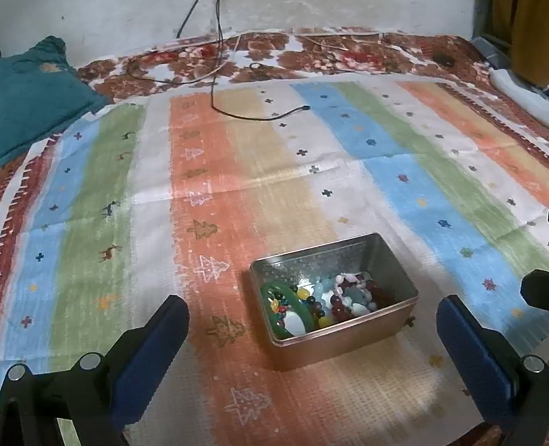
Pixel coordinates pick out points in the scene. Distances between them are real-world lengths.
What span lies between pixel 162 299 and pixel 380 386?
0.245 m

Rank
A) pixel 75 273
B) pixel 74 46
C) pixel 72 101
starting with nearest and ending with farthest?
pixel 75 273 < pixel 72 101 < pixel 74 46

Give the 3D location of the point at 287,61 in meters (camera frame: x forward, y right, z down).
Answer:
(0.875, 0.030, -0.507)

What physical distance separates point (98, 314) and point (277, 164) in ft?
1.173

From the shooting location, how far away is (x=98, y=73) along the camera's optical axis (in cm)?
81.0

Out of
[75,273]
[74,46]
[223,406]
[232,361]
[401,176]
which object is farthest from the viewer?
[74,46]

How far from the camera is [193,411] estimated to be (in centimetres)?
23.4

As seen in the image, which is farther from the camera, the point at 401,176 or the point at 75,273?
the point at 401,176

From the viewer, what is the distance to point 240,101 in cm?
68.4

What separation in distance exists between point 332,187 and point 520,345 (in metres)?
0.350

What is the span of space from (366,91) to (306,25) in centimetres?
46.3

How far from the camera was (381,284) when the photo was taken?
0.318 metres

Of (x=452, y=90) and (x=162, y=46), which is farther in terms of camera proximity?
(x=162, y=46)

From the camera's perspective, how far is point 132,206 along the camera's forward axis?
432 mm

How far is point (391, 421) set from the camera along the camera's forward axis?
0.702ft

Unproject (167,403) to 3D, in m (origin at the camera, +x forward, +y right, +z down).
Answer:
(0.238, -0.104, 0.166)

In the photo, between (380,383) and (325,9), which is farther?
(325,9)

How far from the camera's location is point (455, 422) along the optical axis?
0.193m

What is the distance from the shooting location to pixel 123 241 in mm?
386

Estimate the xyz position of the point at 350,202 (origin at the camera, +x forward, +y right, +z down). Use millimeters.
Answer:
(441, 111, -31)

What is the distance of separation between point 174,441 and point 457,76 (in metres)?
1.295

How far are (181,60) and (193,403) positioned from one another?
37.26 inches

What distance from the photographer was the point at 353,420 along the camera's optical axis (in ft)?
0.731
